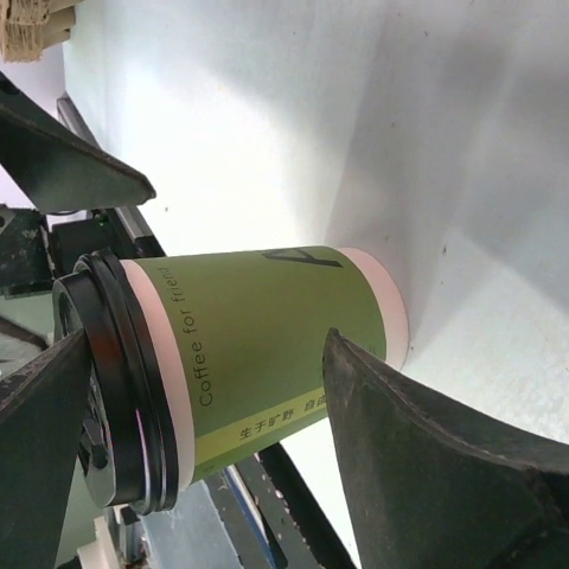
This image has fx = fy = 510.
gap between jaw tips and the green cup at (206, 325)?
0.2in
